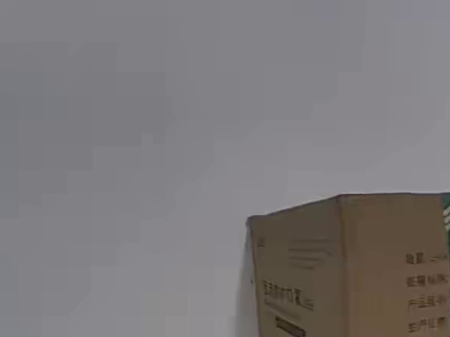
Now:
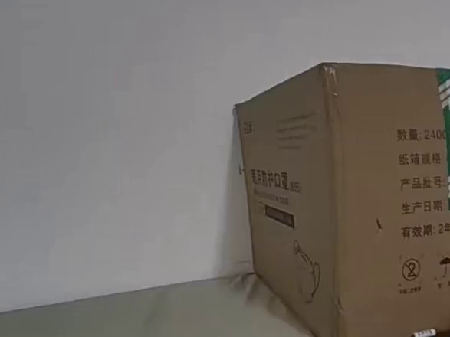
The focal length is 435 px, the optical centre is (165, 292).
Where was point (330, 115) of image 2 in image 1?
[346, 246]
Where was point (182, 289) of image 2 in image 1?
out of view
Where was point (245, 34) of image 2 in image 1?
[258, 143]
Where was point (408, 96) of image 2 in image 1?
[416, 222]
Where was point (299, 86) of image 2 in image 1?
[316, 213]
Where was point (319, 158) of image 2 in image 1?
[334, 283]
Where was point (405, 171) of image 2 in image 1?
[411, 293]
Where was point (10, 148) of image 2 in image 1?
[30, 245]
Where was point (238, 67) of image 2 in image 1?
[250, 175]
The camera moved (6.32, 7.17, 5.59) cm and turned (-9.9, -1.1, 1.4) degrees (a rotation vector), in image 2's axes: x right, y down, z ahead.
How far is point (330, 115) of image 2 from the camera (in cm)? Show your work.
Same point in image 1: (346, 246)
Lens distortion: too large to triangulate
Estimated depth ≈ 61.4 cm
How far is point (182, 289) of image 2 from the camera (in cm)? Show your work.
Same point in image 1: out of view, so can't triangulate
Estimated depth ≈ 122.5 cm
